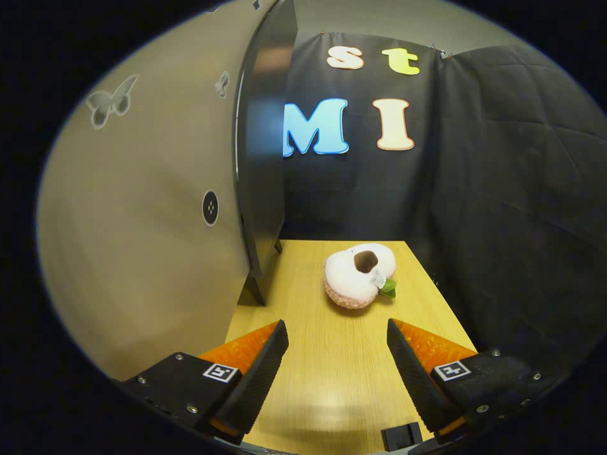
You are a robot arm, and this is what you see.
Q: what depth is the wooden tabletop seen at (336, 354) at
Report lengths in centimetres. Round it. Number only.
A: 29
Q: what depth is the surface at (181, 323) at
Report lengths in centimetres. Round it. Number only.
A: 14
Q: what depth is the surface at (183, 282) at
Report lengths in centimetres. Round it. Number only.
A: 16
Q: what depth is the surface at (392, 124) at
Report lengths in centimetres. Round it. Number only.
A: 67
